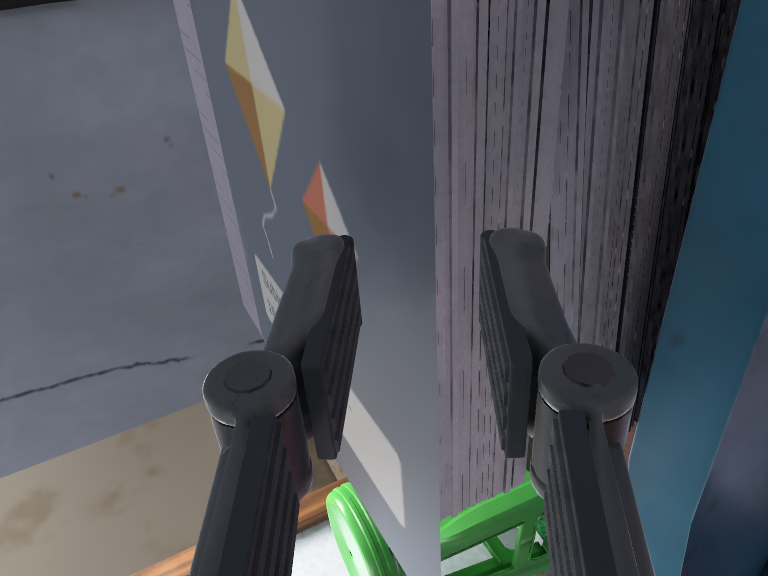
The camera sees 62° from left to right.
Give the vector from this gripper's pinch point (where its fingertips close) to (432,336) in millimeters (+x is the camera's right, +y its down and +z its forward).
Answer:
(5, 6, 19)

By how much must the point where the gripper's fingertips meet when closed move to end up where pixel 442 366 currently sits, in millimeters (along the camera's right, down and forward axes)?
(13, 21, 88)

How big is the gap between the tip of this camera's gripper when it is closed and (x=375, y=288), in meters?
0.046

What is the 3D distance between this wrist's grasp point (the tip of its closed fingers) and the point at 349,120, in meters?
0.055

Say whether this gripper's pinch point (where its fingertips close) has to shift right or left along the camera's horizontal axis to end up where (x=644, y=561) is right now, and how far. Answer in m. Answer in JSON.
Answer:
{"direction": "right", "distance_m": 0.026}

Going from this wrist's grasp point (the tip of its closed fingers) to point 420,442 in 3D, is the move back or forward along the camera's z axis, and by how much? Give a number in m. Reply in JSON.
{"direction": "forward", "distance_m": 0.051}

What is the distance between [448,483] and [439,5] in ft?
0.593

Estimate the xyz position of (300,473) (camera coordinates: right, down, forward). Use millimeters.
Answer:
(-14, 32, 111)

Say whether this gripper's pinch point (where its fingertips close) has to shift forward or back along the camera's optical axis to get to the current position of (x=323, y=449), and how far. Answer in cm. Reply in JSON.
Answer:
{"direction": "back", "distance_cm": 1.8}

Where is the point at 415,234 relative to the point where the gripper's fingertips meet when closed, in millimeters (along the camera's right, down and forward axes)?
(0, -18, 10)

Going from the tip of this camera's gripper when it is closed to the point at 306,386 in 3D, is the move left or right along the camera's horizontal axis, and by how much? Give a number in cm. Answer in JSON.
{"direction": "left", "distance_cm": 2.0}

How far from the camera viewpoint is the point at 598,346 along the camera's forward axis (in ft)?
0.342

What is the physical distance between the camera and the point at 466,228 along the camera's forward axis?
0.197 m

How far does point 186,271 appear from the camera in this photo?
60.8 cm

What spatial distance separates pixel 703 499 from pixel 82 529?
4210 mm

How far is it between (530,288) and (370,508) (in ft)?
0.589

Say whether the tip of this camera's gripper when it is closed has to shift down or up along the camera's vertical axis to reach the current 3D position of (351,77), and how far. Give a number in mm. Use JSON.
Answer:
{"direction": "up", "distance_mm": 55}

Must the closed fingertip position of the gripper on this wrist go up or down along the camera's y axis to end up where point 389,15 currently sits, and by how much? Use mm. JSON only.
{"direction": "up", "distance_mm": 59}

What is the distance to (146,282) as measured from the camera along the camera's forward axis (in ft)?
1.950

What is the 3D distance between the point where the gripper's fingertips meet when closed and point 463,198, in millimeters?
66
